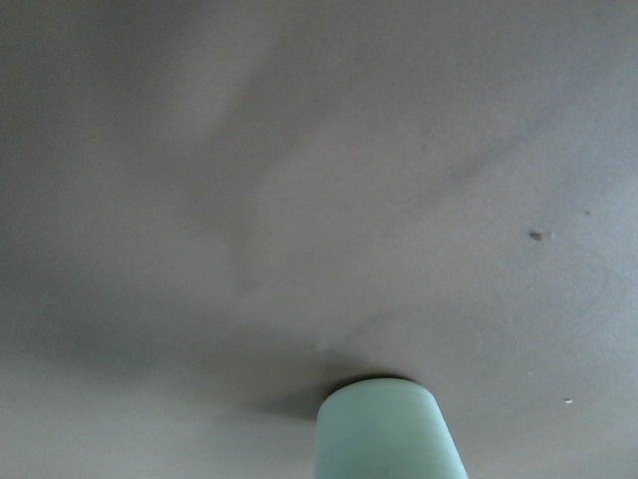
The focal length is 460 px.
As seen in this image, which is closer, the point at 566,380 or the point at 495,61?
the point at 495,61

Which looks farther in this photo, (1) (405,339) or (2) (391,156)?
(1) (405,339)

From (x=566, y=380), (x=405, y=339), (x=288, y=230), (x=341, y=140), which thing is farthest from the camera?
(x=566, y=380)

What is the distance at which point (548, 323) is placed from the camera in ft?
0.623

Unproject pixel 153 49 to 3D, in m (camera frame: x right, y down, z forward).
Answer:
(-0.038, -0.042, 0.104)

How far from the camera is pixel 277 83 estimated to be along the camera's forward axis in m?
0.111

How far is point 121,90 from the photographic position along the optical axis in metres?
0.110

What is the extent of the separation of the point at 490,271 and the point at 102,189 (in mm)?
130

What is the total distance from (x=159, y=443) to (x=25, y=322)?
0.111m

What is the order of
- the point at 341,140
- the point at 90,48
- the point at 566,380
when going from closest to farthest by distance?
the point at 90,48, the point at 341,140, the point at 566,380

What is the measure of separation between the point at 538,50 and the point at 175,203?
0.103 m

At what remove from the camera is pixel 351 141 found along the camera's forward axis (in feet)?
0.405

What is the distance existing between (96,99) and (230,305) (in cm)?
8.5

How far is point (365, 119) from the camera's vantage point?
0.119 m

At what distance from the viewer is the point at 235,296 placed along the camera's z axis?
16.5cm

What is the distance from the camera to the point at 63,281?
0.154 metres

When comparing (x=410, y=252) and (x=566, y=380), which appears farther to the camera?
(x=566, y=380)

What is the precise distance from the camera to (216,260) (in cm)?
15.2

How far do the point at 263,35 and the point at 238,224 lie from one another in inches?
2.25

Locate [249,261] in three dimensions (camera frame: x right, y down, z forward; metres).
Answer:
(-0.023, 0.008, 0.153)

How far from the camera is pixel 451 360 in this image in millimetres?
206

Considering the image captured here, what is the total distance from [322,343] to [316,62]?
11.7 centimetres

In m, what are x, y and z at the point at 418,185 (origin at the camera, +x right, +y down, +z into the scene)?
(0.029, -0.016, 0.135)
